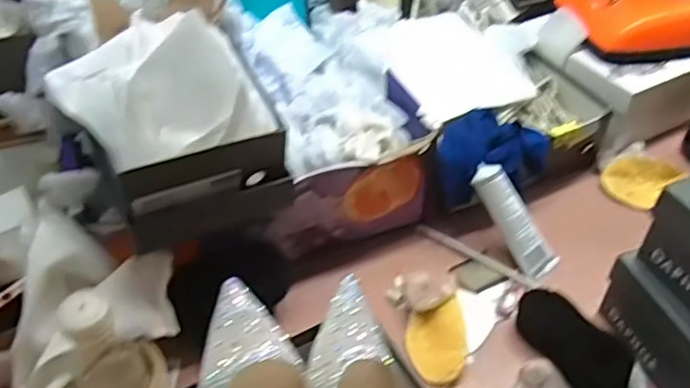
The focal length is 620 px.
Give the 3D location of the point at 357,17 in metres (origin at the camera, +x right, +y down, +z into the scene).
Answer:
(0.018, -0.242, 0.844)

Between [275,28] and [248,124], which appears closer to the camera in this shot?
[248,124]

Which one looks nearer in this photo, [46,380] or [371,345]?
[371,345]

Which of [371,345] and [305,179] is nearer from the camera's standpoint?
[371,345]

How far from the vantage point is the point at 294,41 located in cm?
81.3

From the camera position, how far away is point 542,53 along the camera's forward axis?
2.942 feet

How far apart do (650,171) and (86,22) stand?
0.70 meters

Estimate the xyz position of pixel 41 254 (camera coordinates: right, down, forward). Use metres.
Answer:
(-0.264, 0.053, 0.538)

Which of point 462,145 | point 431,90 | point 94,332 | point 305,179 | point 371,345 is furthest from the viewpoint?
point 431,90

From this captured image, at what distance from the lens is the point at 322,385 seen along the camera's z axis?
0.42 metres

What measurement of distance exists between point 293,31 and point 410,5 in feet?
0.84

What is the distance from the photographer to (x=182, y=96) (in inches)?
19.20

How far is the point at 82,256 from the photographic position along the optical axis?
22.35 inches

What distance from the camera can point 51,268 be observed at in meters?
0.54

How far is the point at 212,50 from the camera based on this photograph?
0.46 meters

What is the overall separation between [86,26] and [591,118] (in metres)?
0.63

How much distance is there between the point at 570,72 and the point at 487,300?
0.37 m

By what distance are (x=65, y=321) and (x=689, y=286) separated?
54.4cm

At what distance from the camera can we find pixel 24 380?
1.809 feet

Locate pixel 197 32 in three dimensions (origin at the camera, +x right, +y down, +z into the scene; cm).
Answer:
(-10.7, -11.7, 44.6)

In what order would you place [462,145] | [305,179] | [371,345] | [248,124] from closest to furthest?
[371,345], [248,124], [305,179], [462,145]

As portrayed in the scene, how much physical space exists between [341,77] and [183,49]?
0.36 meters

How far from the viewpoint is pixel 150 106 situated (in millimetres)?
488
